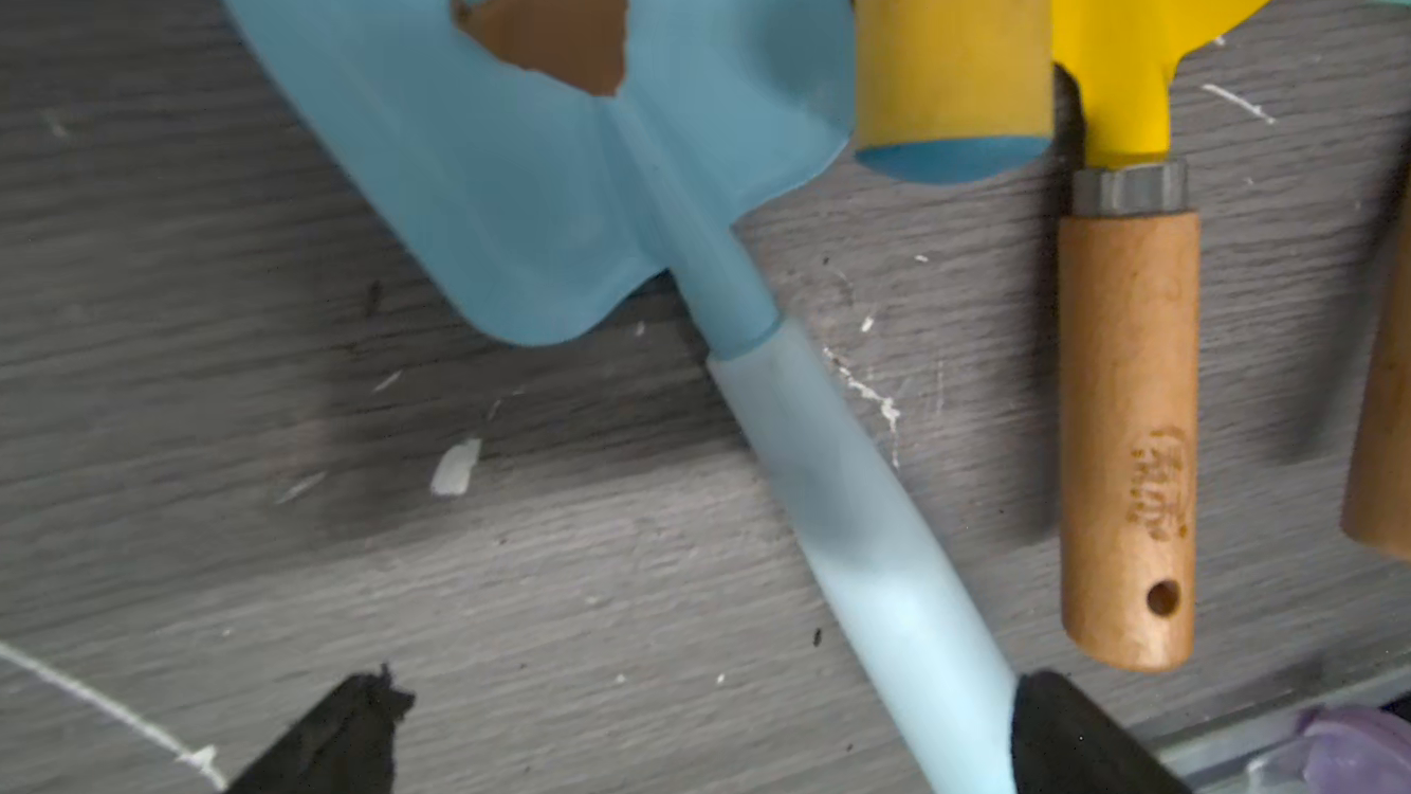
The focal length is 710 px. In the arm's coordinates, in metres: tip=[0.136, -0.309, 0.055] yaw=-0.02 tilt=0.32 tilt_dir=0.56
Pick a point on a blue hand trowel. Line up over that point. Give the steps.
Blue hand trowel: at (501, 174)
Going straight down, the gripper lands at: (629, 539)
Gap right in the image ≈ -0.018 m
Gap up in the image ≈ 0.065 m
Image right, in the arm's axes = (cos(yaw), sin(yaw)) = (cos(-0.02), sin(-0.02)) = (1.000, -0.020)
Image up, in the arm's axes = (-sin(yaw), cos(yaw)) = (0.020, 1.000)
Move = gap right * image right + gap up * image up = -0.018 * (1.000, -0.020) + 0.065 * (0.020, 1.000) = (-0.017, 0.065) m
Goal = tip + move = (0.136, -0.309) + (-0.017, 0.065) = (0.119, -0.244) m
Length of the move = sqrt((-0.017)^2 + 0.065^2) = 0.067 m
Lined up before moving (within 0.02 m)? 0.067 >= 0.02, so no
